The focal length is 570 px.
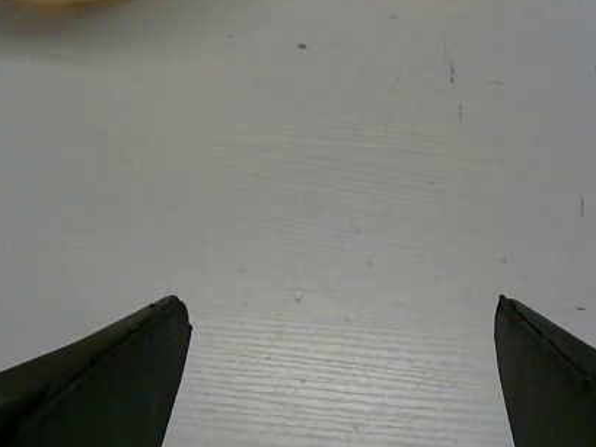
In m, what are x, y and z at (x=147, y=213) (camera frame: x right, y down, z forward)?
(-0.094, -0.006, 0.374)

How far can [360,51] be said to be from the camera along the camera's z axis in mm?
422

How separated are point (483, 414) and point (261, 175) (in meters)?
0.200

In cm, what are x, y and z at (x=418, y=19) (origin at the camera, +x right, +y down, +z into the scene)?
(9.2, -15.5, 43.2)

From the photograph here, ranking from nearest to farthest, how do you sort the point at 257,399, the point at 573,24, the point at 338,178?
the point at 257,399, the point at 338,178, the point at 573,24

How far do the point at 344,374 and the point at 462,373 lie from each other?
0.066 metres

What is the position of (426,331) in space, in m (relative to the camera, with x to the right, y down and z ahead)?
(0.074, 0.062, 0.319)

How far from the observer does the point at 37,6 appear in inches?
18.45

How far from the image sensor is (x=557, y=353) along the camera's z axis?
0.325ft

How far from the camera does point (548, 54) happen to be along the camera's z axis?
406mm

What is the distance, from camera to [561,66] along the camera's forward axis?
15.75 inches

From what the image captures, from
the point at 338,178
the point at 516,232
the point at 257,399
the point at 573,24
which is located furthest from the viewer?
the point at 573,24

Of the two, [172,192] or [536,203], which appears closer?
[536,203]

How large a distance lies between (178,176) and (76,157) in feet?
0.236

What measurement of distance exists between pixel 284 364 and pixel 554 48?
30.0 centimetres

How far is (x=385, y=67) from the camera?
413 mm

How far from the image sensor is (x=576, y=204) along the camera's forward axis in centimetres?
34.7

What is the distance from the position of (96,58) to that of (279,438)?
0.998 ft

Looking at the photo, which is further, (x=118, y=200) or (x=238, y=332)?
(x=118, y=200)

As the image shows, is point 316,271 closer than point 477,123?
Yes

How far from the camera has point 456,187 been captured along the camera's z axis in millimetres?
361

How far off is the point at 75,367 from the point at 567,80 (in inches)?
15.55

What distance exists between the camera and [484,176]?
1.191ft
